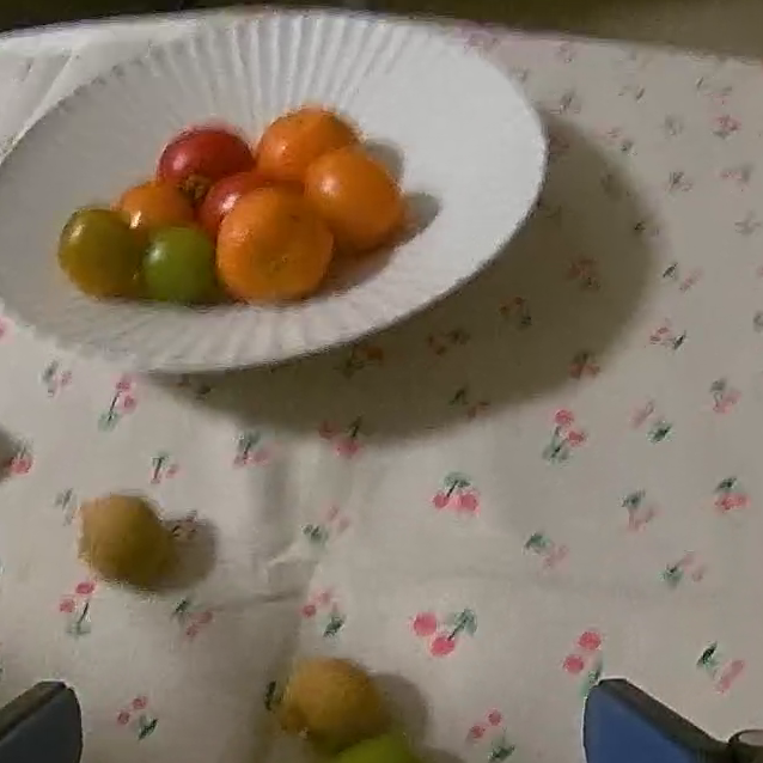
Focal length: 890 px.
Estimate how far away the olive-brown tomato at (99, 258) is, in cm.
30.3
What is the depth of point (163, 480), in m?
0.283
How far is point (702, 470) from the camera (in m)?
0.260
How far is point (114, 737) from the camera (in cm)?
23.6
